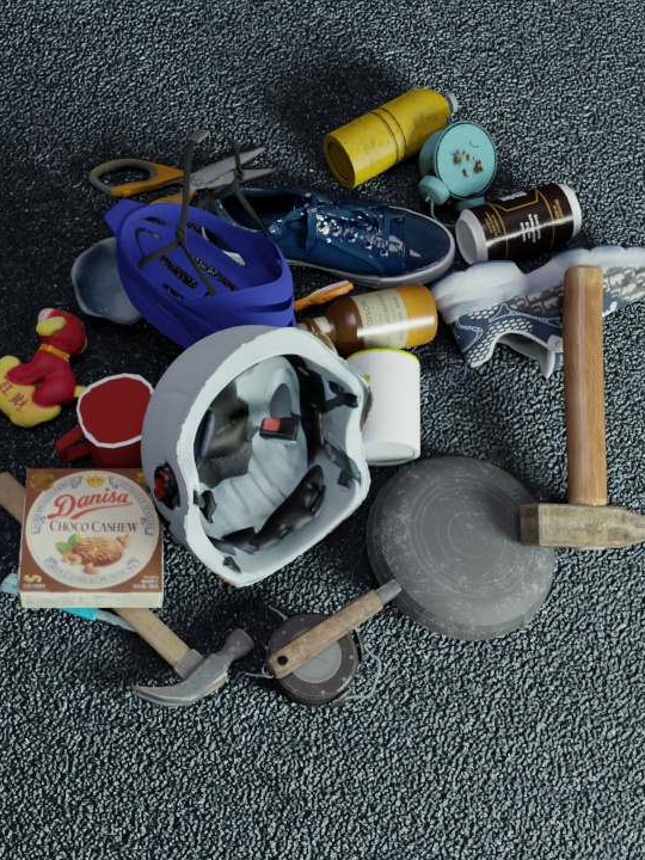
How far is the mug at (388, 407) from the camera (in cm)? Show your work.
Opposite edges: (381, 348), (402, 464)
Real span across the view ≈ 12.6 cm
Apparent span = √((402 − 381)² + (464 − 348)²) = 118 px
Focal length ≈ 1100 px
Depth = focal length × real span ÷ apparent span = 1100 × 12.6 ÷ 118 = 117.5 cm
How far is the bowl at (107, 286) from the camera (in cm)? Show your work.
Opposite edges: (99, 241), (128, 325)
Real span across the view ≈ 10.1 cm
Apparent span = √((128 − 99)² + (325 − 241)²) = 89 px
Depth = focal length × real span ÷ apparent span = 1100 × 10.1 ÷ 89 = 124.8 cm
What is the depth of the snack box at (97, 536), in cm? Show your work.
Opposite edges: (20, 537), (162, 537)
Real span across the view ≈ 14.5 cm
Apparent span = 162 − 20 = 142 px
Depth = focal length × real span ÷ apparent span = 1100 × 14.5 ÷ 142 = 112.3 cm
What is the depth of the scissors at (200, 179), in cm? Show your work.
Opposite edges: (91, 184), (274, 169)
Real span across the view ≈ 22.0 cm
Apparent span = √((274 − 91)² + (184 − 169)²) = 184 px
Depth = focal length × real span ÷ apparent span = 1100 × 22.0 ÷ 184 = 131.5 cm
